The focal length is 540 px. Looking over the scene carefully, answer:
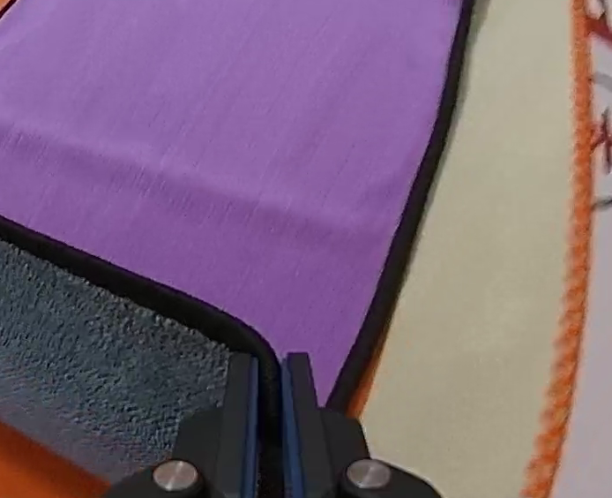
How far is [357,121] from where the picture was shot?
236mm

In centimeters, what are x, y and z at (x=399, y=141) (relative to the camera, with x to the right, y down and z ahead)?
(4.1, -4.6, 23.0)

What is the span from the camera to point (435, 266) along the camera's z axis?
20.7cm

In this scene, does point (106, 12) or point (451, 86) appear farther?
point (106, 12)

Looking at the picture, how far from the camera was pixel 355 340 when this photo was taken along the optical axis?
192mm

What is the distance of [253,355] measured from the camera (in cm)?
12.5

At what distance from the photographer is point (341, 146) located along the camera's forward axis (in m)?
0.230

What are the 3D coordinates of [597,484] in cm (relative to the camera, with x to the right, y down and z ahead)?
(10.8, 8.7, 16.5)

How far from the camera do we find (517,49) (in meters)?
0.262

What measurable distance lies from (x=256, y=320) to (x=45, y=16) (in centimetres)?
24.3

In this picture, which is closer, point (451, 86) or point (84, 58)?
point (451, 86)

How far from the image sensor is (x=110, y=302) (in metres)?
0.138

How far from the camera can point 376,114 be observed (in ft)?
0.777

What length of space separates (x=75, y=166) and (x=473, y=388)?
19.6cm

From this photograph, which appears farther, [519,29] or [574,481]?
[519,29]

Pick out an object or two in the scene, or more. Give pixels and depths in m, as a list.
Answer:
- towel (195, 115): 0.243 m

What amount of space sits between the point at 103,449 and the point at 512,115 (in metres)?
0.222

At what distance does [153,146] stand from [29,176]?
0.064 metres
